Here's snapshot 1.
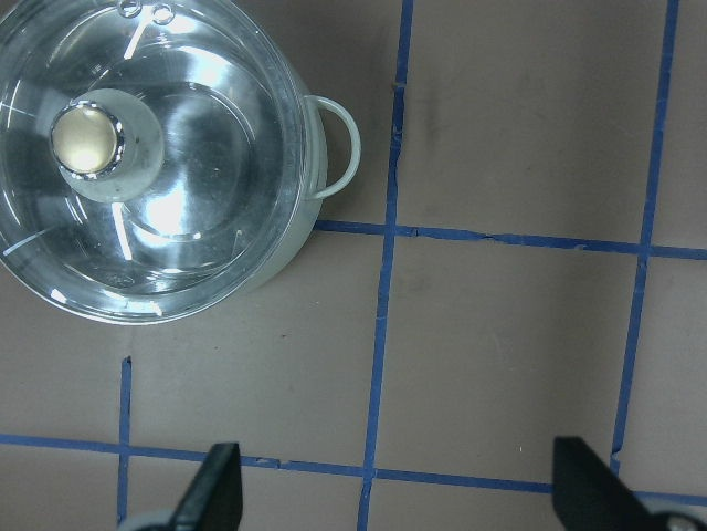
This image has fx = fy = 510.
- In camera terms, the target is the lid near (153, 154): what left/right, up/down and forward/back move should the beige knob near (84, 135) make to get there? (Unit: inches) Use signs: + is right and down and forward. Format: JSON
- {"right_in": 1.1, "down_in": 0.2, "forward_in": 1.0}
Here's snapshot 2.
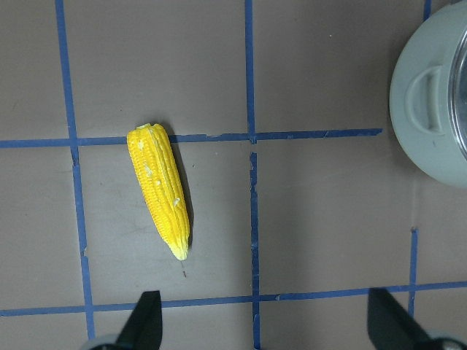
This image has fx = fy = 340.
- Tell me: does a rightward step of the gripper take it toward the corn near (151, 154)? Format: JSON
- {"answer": false}
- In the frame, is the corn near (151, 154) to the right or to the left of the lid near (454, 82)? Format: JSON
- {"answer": "left"}
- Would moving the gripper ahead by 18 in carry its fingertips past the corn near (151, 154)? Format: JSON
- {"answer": true}
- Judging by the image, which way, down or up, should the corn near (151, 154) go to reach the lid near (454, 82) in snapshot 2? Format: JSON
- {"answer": "up"}
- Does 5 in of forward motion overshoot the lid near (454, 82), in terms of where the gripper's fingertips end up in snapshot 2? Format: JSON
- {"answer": false}
